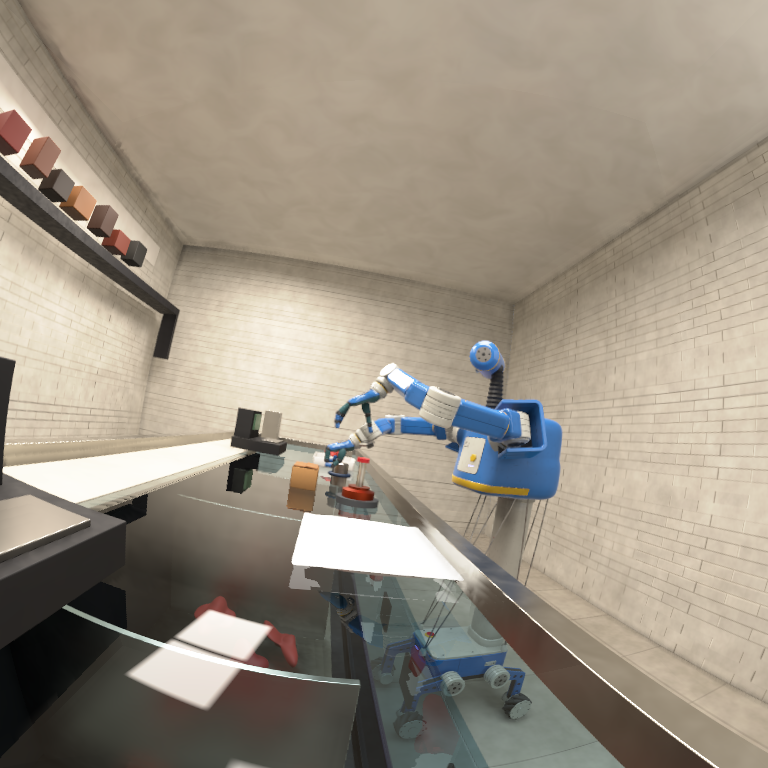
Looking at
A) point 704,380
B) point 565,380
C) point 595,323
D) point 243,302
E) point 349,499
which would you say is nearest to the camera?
point 349,499

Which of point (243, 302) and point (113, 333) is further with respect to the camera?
point (243, 302)

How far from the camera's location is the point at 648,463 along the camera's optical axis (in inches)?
89.28

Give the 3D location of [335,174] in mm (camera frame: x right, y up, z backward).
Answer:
(-407, 1759, -2908)

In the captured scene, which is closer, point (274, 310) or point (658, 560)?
point (658, 560)

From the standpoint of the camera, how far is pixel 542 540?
11.177ft

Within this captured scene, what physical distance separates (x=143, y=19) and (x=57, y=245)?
186.1 cm

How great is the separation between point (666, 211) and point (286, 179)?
10.540ft

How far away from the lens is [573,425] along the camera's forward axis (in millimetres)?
3334

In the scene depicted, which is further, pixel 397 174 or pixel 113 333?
pixel 113 333

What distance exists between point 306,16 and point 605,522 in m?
3.929

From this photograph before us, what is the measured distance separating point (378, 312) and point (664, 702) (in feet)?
15.912

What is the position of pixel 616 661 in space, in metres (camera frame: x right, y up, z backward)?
(0.233, -0.278, -0.268)

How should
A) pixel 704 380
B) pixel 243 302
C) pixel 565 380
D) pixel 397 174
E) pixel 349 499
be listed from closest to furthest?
pixel 349 499 → pixel 704 380 → pixel 397 174 → pixel 565 380 → pixel 243 302

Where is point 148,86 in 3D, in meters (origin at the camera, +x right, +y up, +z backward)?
(-1.661, 2.099, -1.794)

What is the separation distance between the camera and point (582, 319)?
3.430m

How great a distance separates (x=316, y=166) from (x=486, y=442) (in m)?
2.656

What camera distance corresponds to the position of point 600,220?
109.29 inches

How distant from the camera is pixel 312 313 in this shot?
15.623 feet

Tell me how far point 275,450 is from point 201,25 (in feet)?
8.584

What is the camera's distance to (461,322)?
16.462 ft

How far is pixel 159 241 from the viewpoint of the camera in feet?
12.885

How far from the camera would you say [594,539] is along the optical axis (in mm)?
2653
